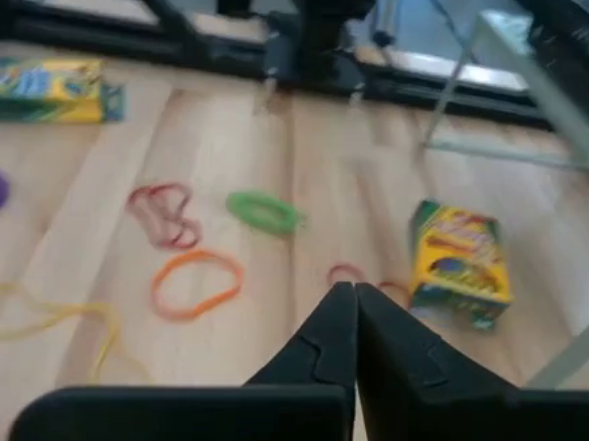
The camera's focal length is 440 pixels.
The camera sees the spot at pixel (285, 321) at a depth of 308 mm.
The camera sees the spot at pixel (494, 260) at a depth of 349 mm.
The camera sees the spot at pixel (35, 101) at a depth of 409 mm.
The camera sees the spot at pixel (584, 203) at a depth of 484 mm.
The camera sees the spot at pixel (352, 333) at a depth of 76 mm.
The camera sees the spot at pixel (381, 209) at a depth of 414 mm.
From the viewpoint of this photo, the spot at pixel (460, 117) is 579 mm away.
